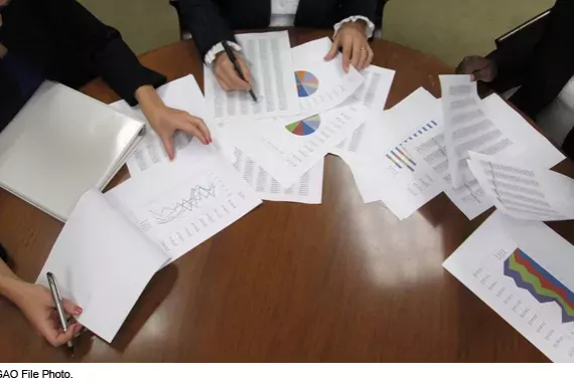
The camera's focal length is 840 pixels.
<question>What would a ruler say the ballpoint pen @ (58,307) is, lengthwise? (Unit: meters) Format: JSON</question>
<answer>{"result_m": 0.139}</answer>
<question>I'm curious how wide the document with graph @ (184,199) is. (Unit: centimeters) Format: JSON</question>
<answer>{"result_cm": 23.0}</answer>
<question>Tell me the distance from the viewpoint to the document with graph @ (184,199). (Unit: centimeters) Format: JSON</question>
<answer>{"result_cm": 145.0}</answer>
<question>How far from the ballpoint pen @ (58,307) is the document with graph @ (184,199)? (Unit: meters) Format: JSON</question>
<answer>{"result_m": 0.282}</answer>
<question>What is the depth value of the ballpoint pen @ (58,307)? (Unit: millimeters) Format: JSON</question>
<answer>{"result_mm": 1312}</answer>
